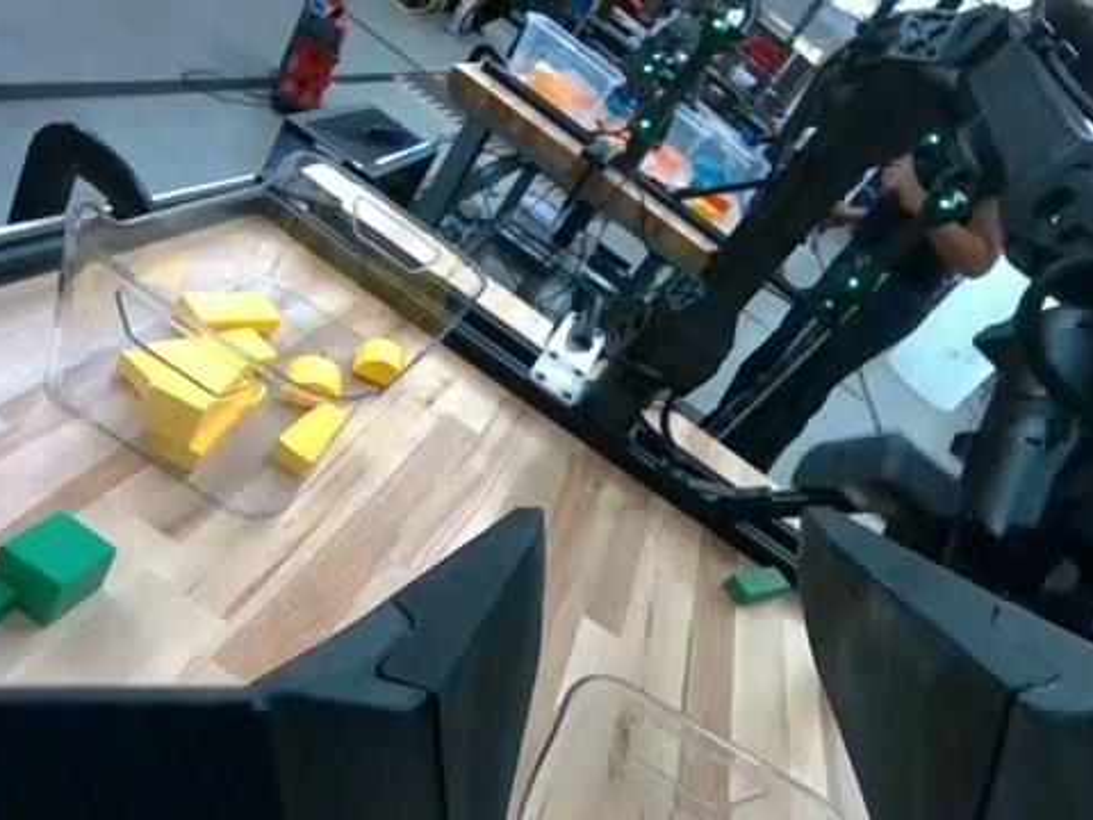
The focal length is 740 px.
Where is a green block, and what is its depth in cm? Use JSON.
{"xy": [53, 561], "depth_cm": 30.0}
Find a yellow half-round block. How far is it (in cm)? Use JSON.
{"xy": [301, 445], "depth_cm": 44.3}
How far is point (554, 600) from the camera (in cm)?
50.5
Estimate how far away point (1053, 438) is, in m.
0.276
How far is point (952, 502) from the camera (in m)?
0.266
